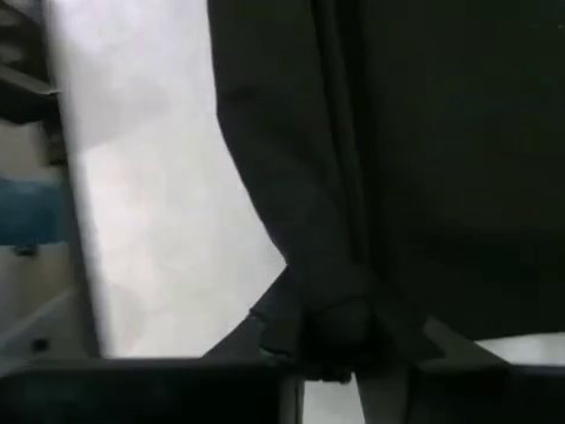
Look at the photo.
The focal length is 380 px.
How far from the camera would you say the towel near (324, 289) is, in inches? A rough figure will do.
3
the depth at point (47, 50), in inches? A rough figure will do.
7
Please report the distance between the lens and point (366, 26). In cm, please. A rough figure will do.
14
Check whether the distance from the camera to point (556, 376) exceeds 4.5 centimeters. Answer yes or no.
No.
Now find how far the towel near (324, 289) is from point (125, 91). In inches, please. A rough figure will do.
5
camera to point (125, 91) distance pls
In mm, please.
166
